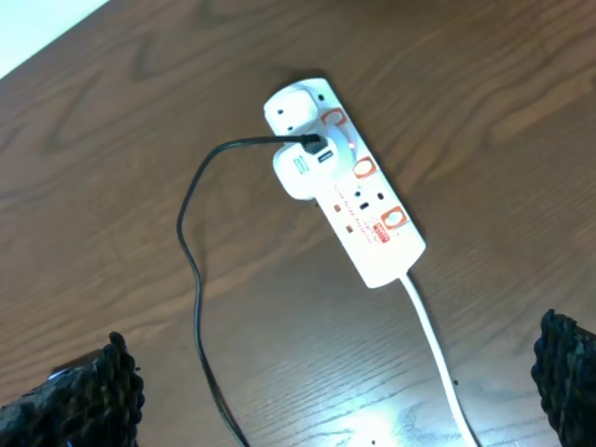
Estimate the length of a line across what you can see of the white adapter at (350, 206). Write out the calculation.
Actual span ≈ 20.5 cm
Opposite edges: (280, 91), (394, 279)
Span in pixels = √((394 − 280)² + (279 − 91)²) = 220 px
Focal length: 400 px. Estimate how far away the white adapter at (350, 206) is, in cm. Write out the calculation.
Depth = focal length × actual span / span in pixels = 400 × 20.5 / 220 = 37.3 cm
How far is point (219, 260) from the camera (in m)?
0.421
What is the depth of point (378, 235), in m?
0.365
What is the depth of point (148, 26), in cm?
44.0
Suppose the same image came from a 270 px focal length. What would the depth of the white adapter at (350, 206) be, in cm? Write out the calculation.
Depth = focal length × actual span / span in pixels = 270 × 20.5 / 220 = 25.2 cm
